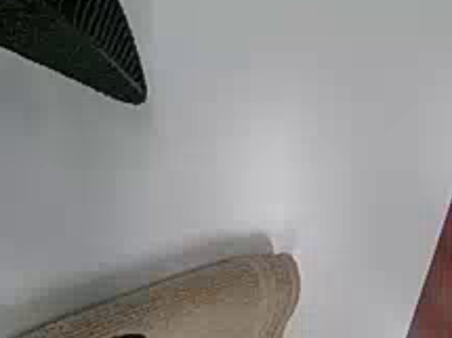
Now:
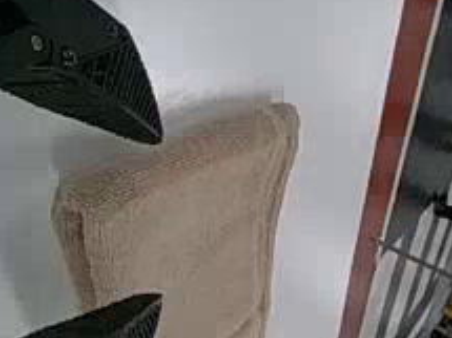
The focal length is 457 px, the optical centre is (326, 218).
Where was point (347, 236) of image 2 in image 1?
out of view
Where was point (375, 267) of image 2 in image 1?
out of view
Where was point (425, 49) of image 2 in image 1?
out of view
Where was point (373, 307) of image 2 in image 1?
out of view
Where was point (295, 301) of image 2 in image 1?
out of view
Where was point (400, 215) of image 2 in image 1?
out of view
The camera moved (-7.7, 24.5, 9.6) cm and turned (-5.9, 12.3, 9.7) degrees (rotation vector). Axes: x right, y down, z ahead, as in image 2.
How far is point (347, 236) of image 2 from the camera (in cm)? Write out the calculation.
Match in image 1: out of view, so can't triangulate
Estimated depth ~ 61.1 cm
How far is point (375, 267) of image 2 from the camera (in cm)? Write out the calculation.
Match in image 1: out of view, so can't triangulate
Estimated depth ~ 405.7 cm
